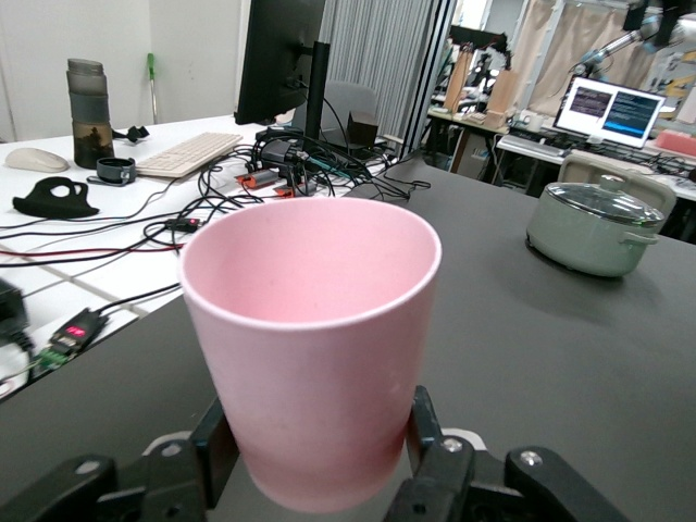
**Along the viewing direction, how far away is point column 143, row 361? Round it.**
Approximately 0.46 m.

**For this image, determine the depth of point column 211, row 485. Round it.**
Approximately 0.12 m.

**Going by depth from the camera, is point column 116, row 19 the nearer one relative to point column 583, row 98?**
Yes.

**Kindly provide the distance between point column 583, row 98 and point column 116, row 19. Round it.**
Approximately 2.63 m.

